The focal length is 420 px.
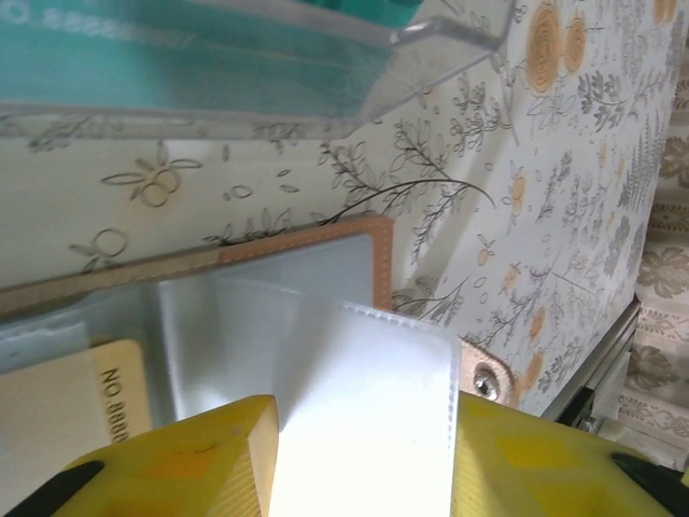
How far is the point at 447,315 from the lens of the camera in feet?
0.60

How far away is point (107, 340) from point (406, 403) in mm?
57

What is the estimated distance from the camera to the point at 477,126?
0.17 m

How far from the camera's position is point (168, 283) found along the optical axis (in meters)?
0.09

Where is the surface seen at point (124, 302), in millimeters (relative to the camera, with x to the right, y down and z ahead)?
(-43, 8, 79)

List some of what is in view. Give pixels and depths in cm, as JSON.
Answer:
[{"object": "pocket leaf", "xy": [366, 357], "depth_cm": 8.2}]

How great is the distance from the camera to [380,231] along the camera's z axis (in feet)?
0.43

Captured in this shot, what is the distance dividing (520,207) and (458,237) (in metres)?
0.06

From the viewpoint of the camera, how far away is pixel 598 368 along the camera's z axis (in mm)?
437

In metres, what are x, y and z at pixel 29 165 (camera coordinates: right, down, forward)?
(-0.054, -0.016, 0.070)

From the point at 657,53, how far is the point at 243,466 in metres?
0.44

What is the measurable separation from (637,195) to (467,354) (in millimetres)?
381

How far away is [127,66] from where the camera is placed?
64mm

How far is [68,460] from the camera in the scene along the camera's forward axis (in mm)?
74

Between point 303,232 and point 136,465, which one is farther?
point 303,232

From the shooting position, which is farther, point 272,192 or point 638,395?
point 638,395

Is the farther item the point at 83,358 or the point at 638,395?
the point at 638,395

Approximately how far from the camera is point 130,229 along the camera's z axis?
0.275ft
